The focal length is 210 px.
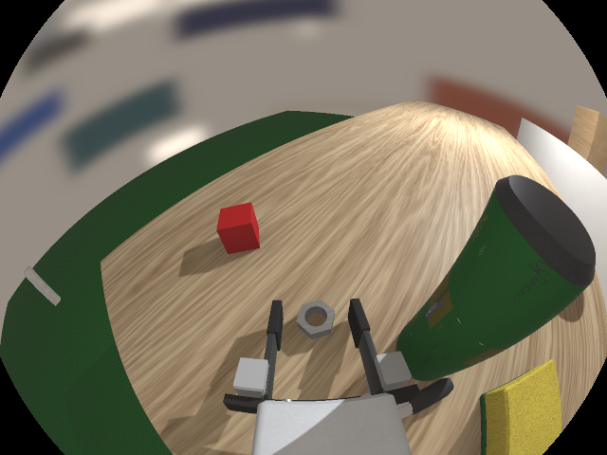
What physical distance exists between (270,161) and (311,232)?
219 millimetres

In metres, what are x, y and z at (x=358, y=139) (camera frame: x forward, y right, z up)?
(0.449, 0.133, 0.210)

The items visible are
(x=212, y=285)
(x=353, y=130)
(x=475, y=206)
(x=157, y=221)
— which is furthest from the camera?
(x=353, y=130)

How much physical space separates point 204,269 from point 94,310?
1931mm

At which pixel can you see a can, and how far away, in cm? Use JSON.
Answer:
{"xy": [501, 282], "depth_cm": 3.9}

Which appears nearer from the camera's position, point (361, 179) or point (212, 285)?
point (212, 285)

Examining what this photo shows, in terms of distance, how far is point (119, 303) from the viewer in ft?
0.528

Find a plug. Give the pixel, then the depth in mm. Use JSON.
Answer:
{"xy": [427, 397], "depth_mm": 83}

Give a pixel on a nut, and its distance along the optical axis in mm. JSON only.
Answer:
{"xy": [316, 309], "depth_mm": 151}

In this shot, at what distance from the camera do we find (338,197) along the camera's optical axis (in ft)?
0.893

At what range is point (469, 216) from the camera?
0.729 ft

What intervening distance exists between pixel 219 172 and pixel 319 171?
8.100 feet

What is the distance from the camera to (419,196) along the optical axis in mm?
262

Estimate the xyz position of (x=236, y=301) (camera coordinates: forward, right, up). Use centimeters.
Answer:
(16.8, -5.9, -6.6)

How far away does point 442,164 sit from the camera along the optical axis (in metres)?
0.342

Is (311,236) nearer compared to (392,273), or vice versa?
(392,273)

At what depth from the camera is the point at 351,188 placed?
28.8cm

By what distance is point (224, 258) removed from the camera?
0.207 meters

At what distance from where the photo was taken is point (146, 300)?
16.7 centimetres

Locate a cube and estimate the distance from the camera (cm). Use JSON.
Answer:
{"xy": [238, 228], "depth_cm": 19.2}

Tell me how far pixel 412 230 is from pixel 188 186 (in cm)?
264.1
